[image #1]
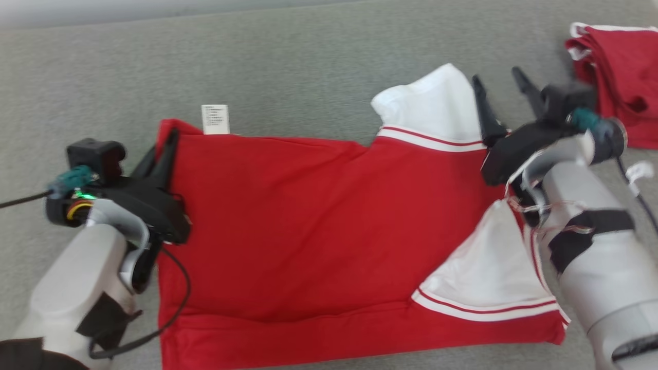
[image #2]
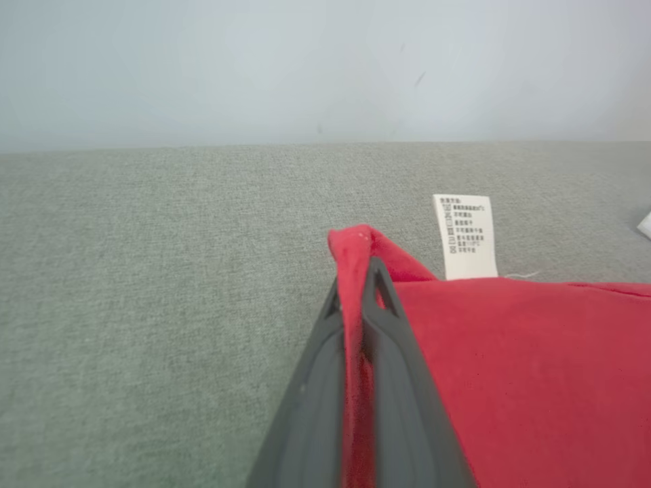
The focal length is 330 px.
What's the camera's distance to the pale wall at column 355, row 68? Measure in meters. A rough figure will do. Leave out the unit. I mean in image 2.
0.39
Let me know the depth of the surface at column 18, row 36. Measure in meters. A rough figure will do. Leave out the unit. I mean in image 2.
0.30
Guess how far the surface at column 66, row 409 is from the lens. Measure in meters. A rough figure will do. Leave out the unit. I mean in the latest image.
0.12
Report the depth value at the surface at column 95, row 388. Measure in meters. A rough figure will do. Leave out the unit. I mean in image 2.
0.12
